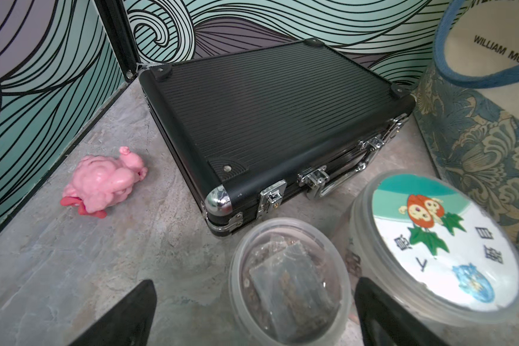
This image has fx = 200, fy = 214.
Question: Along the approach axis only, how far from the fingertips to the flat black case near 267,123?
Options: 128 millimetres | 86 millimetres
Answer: 128 millimetres

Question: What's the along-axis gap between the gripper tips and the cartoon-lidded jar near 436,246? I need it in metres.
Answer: 0.014 metres.

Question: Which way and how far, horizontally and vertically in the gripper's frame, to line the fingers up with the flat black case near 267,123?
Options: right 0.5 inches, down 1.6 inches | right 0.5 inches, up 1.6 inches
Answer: right 0.5 inches, up 1.6 inches

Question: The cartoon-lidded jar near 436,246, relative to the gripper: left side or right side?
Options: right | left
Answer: right

